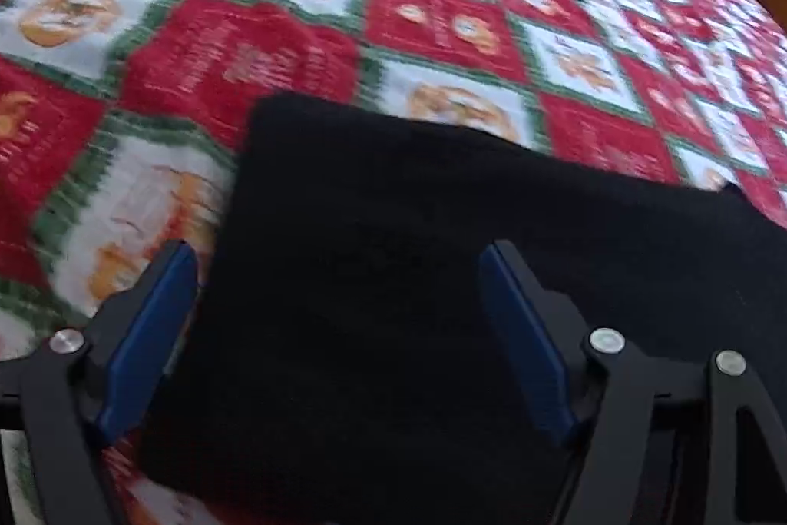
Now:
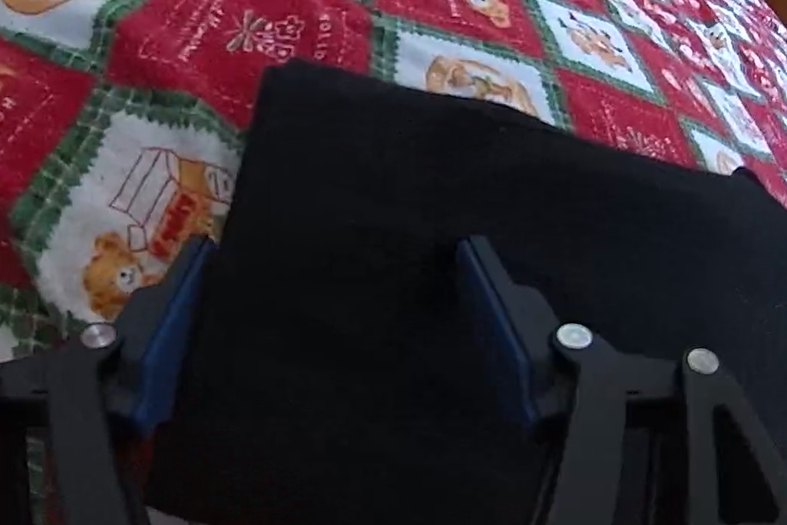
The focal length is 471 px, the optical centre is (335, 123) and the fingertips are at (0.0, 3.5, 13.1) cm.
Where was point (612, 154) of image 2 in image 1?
[592, 173]
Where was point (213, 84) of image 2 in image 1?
[211, 112]
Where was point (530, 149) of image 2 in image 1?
[510, 169]
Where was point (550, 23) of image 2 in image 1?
[537, 49]
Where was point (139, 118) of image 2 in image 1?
[145, 141]
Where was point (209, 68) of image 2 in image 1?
[208, 97]
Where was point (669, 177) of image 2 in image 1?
[653, 194]
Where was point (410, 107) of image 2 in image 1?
[386, 133]
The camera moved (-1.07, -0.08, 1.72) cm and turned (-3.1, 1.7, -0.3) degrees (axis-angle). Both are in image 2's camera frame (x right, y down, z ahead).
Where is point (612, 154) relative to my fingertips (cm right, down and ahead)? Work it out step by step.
Match in image 1: (592, 173)
Lens distortion: too large to triangulate
Depth by eye ≈ 15.9 cm
Right of the camera ≈ 10.7 cm
Down from the camera ≈ 1.2 cm
From the fingertips = (right, down, depth) - fingertips = (10.7, 1.2, 15.9) - (0.0, 3.5, 13.1) = (10.7, -2.3, 2.8) cm
Between the fingers? no
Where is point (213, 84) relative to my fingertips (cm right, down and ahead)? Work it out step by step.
Match in image 1: (211, 112)
Lens distortion: small
With the camera's turn undone = (211, 112) rotated by (3.1, -1.7, 0.3) degrees = (196, 86)
Shift in x = 196 - 213 = -17 px
Pixels from centre = 196 - 335 = -139 px
Depth = (focal length * move right - pixels from centre * move ahead) / shift = (471 * (-1.07) - (-139) * 1.72) / (-17) = (-503.97 - (-239.08)) / (-17) = -264.89 / (-17) = 15.6 cm
Right of the camera = (x - centre x) * depth / focal length = (213 - 335) * 15.6 / 471 = -4.0 cm
Down from the camera = (y - centre y) * depth / focal length = (84 - 123) * 15.6 / 471 = -1.3 cm
From the fingertips = (right, down, depth) - fingertips = (-4.0, -1.3, 15.6) - (0.0, 3.5, 13.1) = (-4.0, -4.8, 2.5) cm
Between the fingers? no
